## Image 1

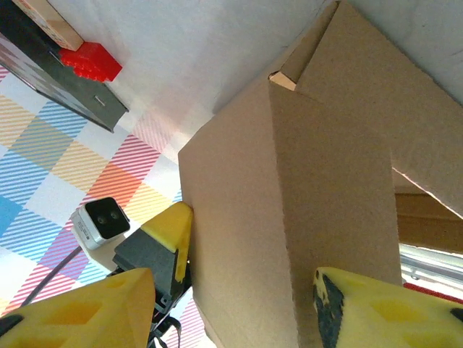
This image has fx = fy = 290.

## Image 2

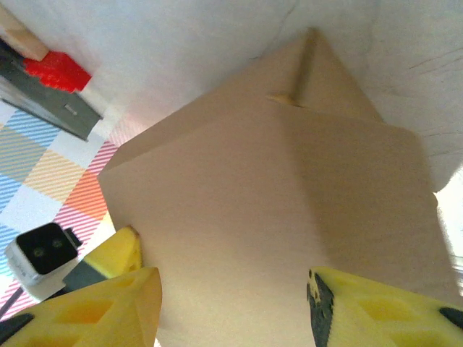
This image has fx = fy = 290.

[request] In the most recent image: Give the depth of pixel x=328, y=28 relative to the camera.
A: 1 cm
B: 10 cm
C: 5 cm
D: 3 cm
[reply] B
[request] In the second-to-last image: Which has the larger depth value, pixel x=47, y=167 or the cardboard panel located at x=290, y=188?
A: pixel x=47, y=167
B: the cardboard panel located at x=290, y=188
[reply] A
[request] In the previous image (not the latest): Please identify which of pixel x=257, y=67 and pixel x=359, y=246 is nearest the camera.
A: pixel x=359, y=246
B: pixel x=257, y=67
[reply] A
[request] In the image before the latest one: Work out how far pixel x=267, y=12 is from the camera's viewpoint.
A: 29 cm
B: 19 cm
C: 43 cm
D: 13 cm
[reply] D
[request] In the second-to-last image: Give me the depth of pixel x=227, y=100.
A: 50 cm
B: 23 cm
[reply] B
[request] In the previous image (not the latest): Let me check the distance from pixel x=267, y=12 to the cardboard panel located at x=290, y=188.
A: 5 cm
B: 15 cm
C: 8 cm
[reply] C
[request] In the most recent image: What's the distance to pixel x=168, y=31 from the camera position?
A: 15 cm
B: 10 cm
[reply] A
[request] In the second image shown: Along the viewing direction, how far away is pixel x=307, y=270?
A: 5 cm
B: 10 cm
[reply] B
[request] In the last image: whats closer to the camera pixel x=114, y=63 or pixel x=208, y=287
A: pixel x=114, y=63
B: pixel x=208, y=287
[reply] B
